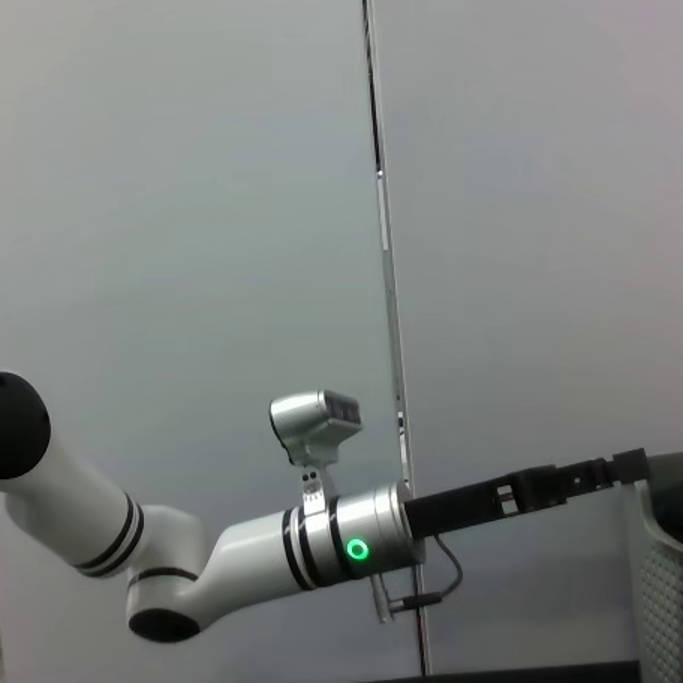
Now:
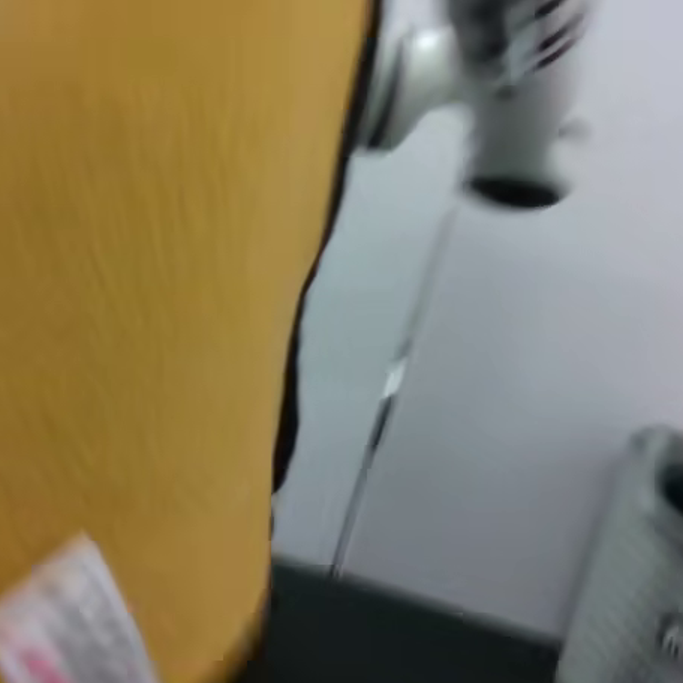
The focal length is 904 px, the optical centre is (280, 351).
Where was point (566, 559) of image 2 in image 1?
[613, 593]
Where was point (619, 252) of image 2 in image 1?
[549, 321]
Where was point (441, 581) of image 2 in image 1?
[515, 652]
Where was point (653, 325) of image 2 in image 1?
[602, 370]
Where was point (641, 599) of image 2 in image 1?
[678, 621]
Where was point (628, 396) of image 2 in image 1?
[606, 435]
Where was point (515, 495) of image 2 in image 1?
[548, 553]
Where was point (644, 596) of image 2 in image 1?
[679, 617]
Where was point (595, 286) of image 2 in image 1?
[541, 355]
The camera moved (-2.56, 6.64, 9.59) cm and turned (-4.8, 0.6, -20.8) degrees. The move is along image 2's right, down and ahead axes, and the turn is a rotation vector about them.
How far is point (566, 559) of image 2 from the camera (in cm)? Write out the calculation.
Same point in image 1: (613, 593)
Lens distortion: small
Without the rotation = (613, 593) rotated by (4.8, -0.6, 20.8) degrees = (504, 612)
Shift in x = 504 − 566 = -62 px
Pixels from centre = 504 − 280 = 224 px
Depth = (focal length × move right − pixels from centre × move ahead) / shift = (904 × (-2.56) − 224 × 9.59) / (-62) = (-2314.24 − 2148.16) / (-62) = -4462.4 / (-62) = 72.0 cm
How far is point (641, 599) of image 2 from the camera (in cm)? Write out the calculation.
Same point in image 1: (678, 621)
Lens distortion: small
Without the rotation = (678, 621) rotated by (4.8, -0.6, 20.8) degrees = (552, 658)
Shift in x = 552 − 641 = -89 px
Pixels from centre = 552 − 280 = 272 px
Depth = (focal length × move right − pixels from centre × move ahead) / shift = (904 × (-2.56) − 272 × 9.59) / (-89) = (-2314.24 − 2608.48) / (-89) = -4922.72 / (-89) = 55.3 cm
